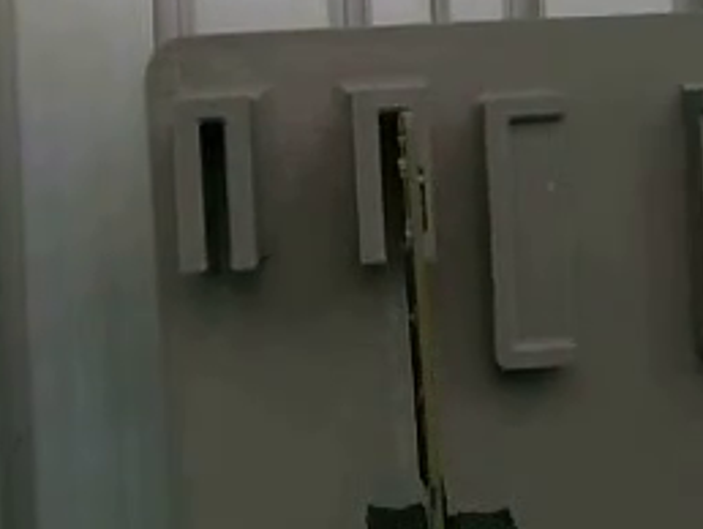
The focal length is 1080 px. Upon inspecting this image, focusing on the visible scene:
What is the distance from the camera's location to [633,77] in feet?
0.776

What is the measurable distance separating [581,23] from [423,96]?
45 mm

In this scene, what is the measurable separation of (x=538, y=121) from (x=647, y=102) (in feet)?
0.092

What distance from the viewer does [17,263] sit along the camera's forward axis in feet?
0.812

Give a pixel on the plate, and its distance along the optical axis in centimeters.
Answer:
[647,481], 24.8 centimeters

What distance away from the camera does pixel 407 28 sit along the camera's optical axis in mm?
236

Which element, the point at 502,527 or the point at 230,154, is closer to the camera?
the point at 502,527

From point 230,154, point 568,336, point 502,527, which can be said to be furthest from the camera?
point 568,336

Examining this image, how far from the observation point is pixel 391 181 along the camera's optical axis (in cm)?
22.9

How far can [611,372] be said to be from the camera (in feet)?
0.802

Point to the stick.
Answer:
[420, 344]

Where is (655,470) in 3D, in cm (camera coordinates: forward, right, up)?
(24.8, 6.8, -4.6)

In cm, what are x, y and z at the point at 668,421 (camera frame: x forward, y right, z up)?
(24.6, 7.1, -3.5)

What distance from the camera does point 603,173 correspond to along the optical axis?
239mm

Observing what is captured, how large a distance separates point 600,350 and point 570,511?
37 mm

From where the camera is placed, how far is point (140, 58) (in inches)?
9.49

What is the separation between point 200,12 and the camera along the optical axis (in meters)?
0.240

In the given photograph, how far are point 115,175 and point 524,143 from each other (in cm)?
9.1

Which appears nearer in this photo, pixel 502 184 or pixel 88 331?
pixel 502 184
